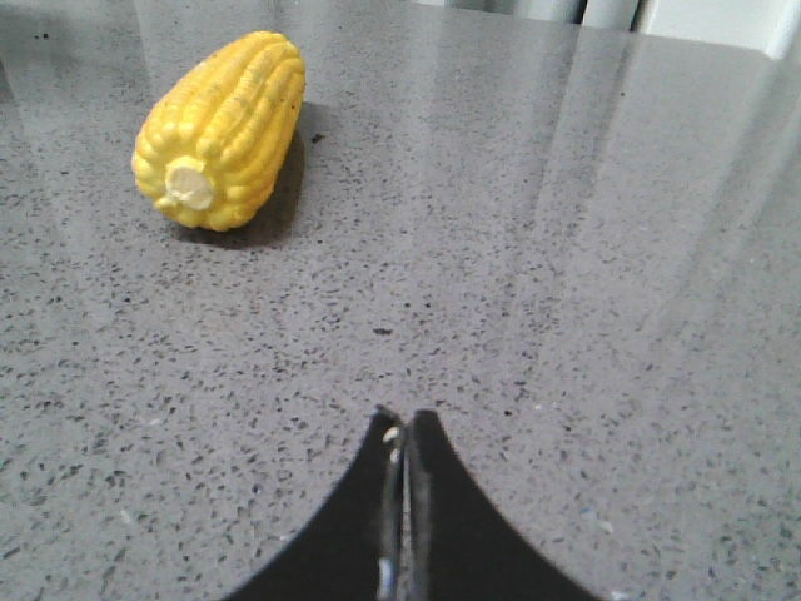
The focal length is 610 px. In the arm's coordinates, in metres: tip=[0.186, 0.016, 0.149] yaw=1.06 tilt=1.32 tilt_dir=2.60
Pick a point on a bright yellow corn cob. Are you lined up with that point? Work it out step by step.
Bright yellow corn cob: at (213, 140)
Where the gripper would land if lowered vertically: (393, 576)
Gap right in the picture ≈ -0.065 m
Gap up in the picture ≈ 0.125 m
Picture right, in the arm's axes = (cos(yaw), sin(yaw)) = (cos(1.06), sin(1.06)) = (0.489, 0.872)
Picture up, in the arm's axes = (-sin(yaw), cos(yaw)) = (-0.872, 0.489)
Move = gap right × picture right + gap up × picture up = -0.065 × (0.489, 0.872) + 0.125 × (-0.872, 0.489) = (-0.141, 0.004) m
Goal = tip + move = (0.186, 0.016) + (-0.141, 0.004) = (0.045, 0.020) m
Length of the move = √((-0.141)² + 0.004²) = 0.141 m
Lined up (within 0.02 m)? 0.141 ≥ 0.02, so no
